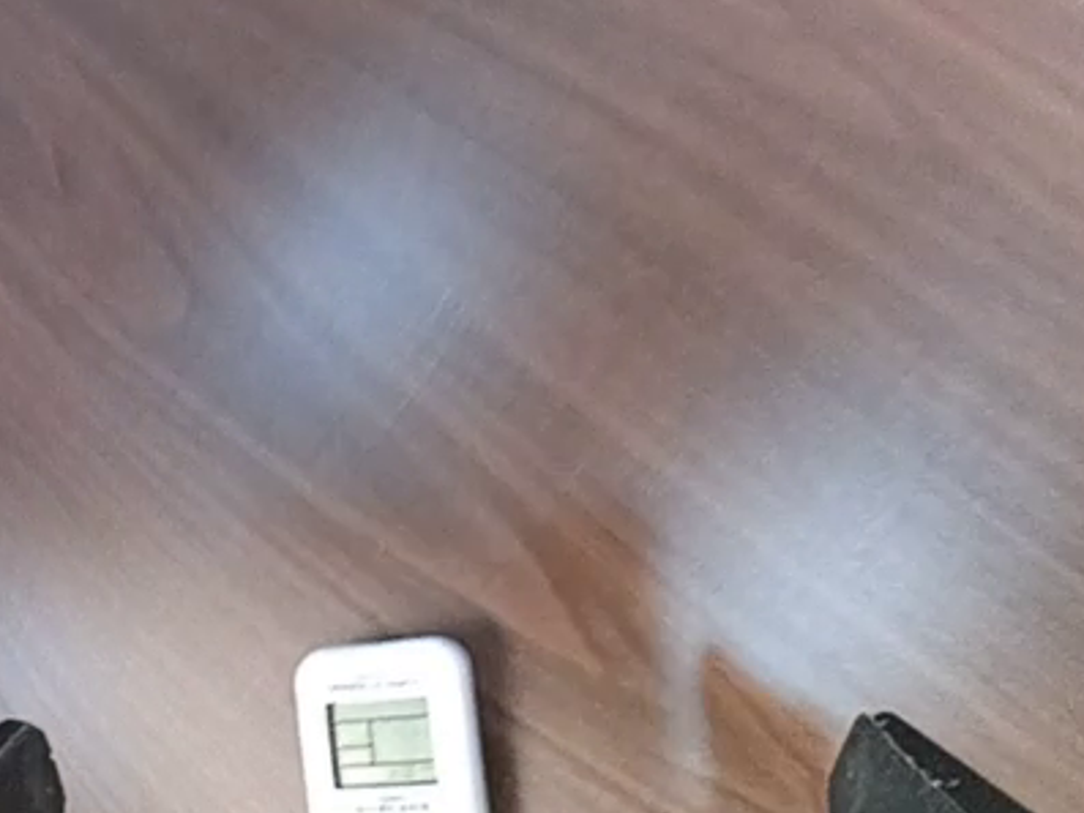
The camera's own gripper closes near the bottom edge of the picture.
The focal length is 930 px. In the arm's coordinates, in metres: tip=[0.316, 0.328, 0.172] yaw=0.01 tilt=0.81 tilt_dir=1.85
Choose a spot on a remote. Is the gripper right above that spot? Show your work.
Remote: at (386, 707)
Going straight down, the gripper lands at: (610, 687)
Offset right in the image ≈ -0.059 m
Offset up in the image ≈ -0.004 m
Image right, in the arm's axes = (cos(yaw), sin(yaw)) = (cos(0.01), sin(0.01)) = (1.000, 0.010)
Image up, in the arm's axes = (-sin(yaw), cos(yaw)) = (-0.010, 1.000)
Move = offset right * image right + offset up * image up = -0.059 * (1.000, 0.010) + (-0.004) * (-0.010, 1.000) = (-0.059, -0.005) m
Goal = tip + move = (0.316, 0.328) + (-0.059, -0.005) = (0.257, 0.323) m
Distance to move = sqrt((-0.059)^2 + (-0.005)^2) = 0.059 m
Lined up (within 0.02 m)? 0.059 >= 0.02, so no
